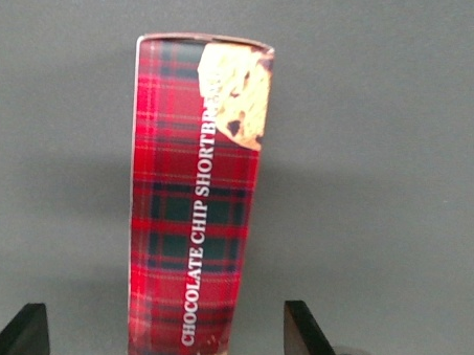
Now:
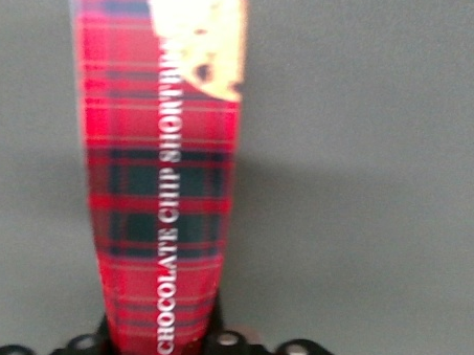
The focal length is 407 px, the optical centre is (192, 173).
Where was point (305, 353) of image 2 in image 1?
on the gripper
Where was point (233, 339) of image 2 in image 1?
on the gripper
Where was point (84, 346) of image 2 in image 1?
on the gripper
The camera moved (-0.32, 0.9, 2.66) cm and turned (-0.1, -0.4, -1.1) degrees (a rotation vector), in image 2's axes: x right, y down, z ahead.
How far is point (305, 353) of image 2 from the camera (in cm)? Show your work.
In image 1: it moves with the camera, so can't triangulate
Estimated depth: about 10.5 cm
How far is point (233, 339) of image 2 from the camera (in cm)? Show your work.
In image 1: it moves with the camera, so can't triangulate
Estimated depth: about 11.5 cm
